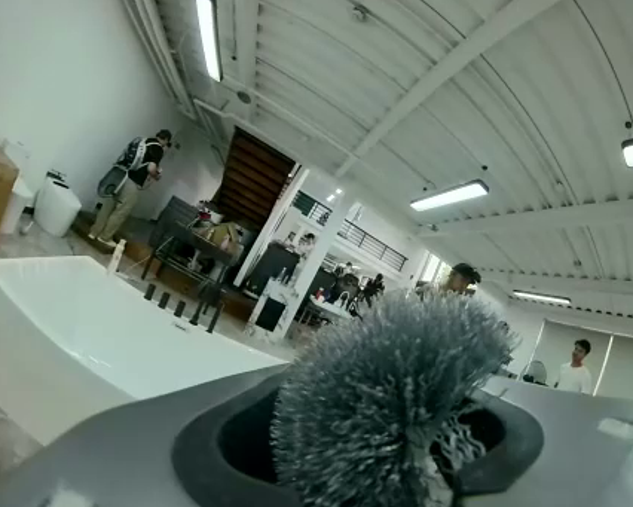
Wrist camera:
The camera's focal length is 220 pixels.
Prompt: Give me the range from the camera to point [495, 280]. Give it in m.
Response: 3.75

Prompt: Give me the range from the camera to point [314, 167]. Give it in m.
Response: 3.75

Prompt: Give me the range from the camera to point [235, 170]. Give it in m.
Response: 4.74

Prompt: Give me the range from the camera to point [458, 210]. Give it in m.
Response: 2.94

